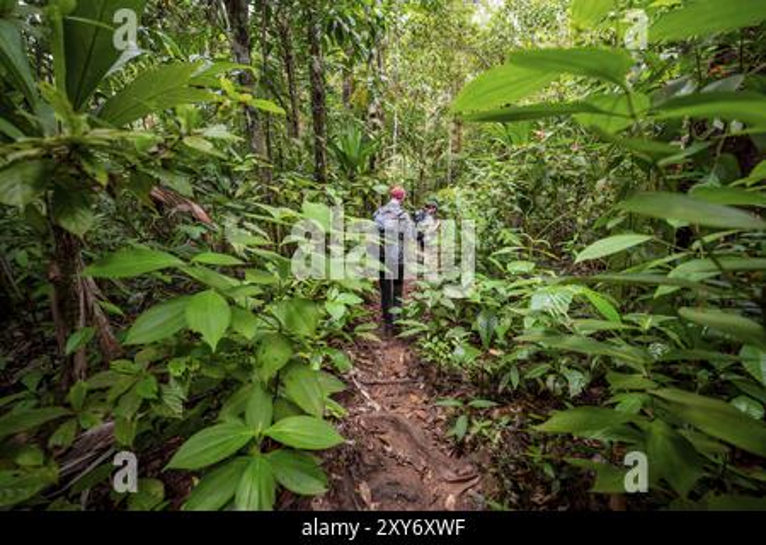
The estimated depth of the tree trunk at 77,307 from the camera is 90.8 in.
